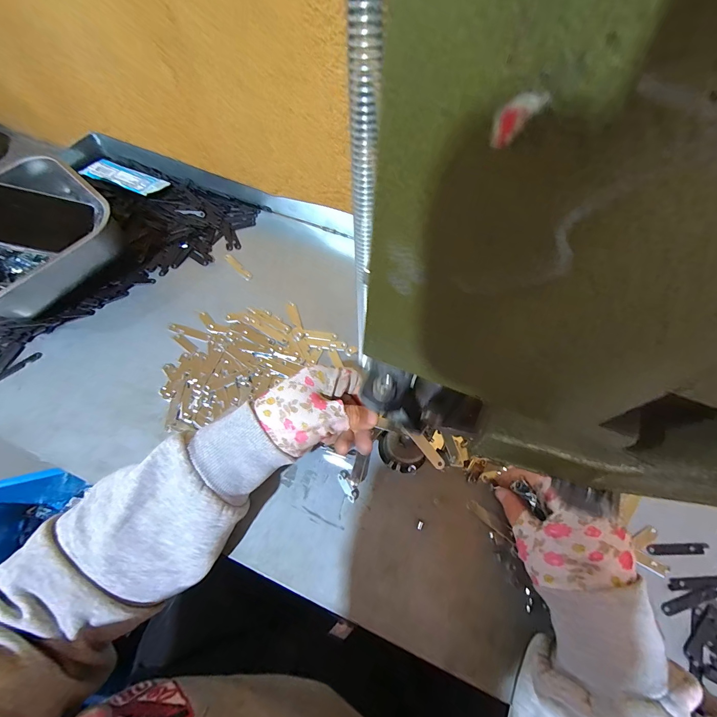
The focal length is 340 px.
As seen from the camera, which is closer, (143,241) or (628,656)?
(628,656)

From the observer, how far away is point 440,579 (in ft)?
0.942

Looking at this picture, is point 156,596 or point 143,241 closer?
point 156,596

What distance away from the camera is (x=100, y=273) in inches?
16.23

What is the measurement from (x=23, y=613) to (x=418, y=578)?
10.89 inches

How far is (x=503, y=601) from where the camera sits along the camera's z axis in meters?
0.282

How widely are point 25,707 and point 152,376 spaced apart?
24.7 centimetres

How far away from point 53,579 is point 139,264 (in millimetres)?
348

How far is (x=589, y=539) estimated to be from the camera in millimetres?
233

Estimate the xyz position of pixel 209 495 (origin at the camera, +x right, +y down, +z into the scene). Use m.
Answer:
(-0.109, 0.101, 0.247)

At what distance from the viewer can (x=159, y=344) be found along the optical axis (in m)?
0.378

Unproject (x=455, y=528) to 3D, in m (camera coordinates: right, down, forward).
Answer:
(0.088, 0.154, 0.305)

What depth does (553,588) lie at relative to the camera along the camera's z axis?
238mm

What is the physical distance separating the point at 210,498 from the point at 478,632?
236mm

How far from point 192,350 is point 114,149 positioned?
1.292ft

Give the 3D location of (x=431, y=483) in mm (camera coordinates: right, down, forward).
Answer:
(70, 121, 326)

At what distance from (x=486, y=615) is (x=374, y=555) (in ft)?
0.329

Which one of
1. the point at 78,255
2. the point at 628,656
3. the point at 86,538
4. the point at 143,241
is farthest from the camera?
the point at 143,241

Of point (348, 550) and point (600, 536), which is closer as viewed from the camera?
point (600, 536)

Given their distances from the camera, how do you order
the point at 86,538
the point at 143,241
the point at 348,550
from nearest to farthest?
the point at 86,538, the point at 348,550, the point at 143,241

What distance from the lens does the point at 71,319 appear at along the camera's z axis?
401mm

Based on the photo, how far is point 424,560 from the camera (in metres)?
0.294

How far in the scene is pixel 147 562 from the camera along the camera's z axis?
24.4 cm
